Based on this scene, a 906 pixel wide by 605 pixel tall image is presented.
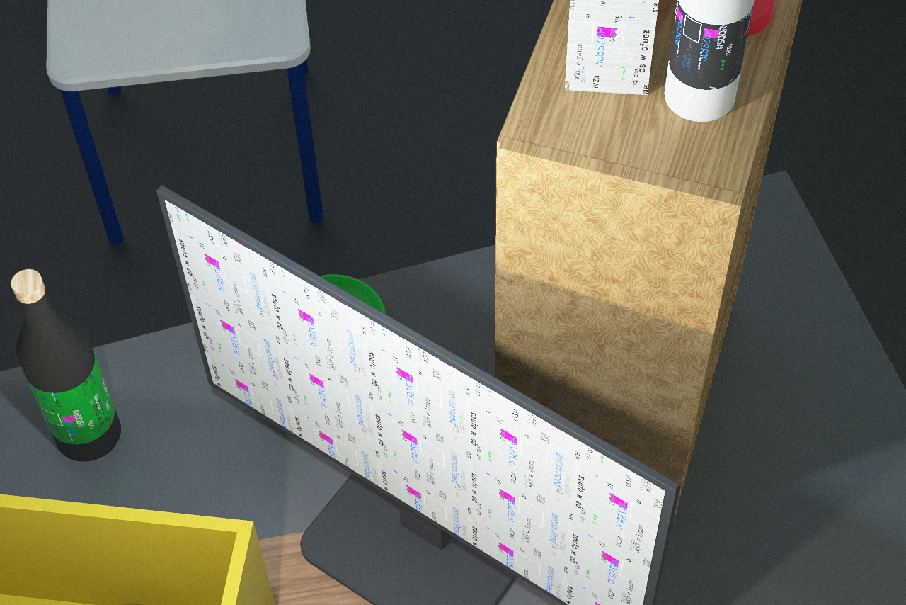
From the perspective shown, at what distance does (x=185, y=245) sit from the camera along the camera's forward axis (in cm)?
154.2

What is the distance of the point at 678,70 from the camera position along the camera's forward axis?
4.309 feet

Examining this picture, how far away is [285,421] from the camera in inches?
67.58

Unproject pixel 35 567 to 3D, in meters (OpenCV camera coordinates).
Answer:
(-0.431, 0.273, 1.654)

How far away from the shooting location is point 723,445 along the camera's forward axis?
182.0cm

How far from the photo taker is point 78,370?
1.69m

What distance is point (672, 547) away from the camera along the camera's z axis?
175.0 cm

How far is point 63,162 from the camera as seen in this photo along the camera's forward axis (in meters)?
3.15

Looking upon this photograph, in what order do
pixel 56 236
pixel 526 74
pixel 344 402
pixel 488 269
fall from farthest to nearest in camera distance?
1. pixel 56 236
2. pixel 488 269
3. pixel 344 402
4. pixel 526 74

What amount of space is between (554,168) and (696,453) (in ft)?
1.94

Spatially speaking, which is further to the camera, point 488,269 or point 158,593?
point 488,269

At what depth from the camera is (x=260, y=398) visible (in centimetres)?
171.2

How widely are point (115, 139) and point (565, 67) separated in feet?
6.41

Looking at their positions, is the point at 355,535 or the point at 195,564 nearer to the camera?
the point at 195,564

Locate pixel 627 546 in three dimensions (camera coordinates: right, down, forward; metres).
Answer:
(0.156, 0.218, 1.432)

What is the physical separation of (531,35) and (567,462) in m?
2.06

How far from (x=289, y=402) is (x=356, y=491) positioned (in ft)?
0.55
